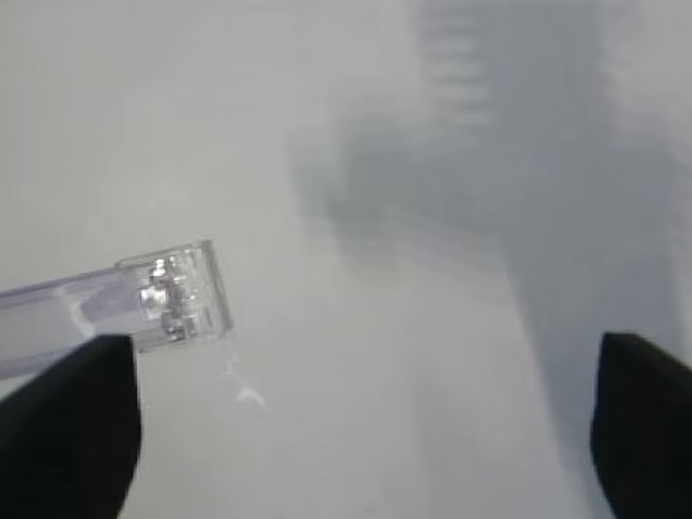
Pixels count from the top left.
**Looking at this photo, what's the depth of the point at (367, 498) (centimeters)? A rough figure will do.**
31 cm.

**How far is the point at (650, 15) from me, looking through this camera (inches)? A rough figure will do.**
11 in.

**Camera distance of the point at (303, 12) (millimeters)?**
274 mm.

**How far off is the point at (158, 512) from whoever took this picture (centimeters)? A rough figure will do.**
31 cm.

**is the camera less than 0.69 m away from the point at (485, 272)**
Yes.

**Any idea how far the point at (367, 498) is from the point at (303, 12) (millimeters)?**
200 mm.

